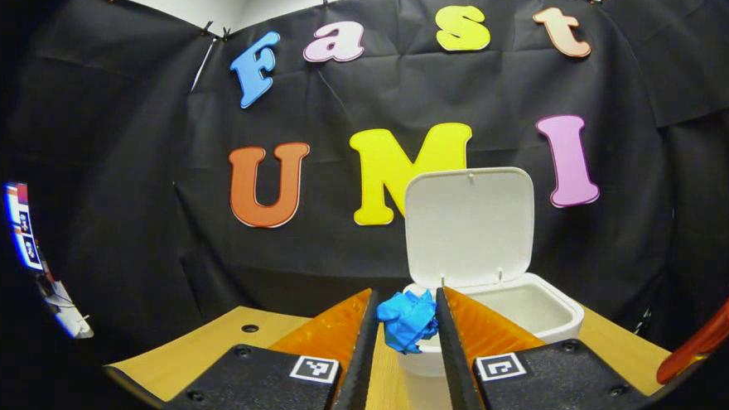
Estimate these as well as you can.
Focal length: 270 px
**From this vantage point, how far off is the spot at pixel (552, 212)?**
Around 0.565 m.

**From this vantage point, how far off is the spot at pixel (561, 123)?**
Around 0.545 m.

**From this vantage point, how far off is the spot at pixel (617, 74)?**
Around 0.453 m.

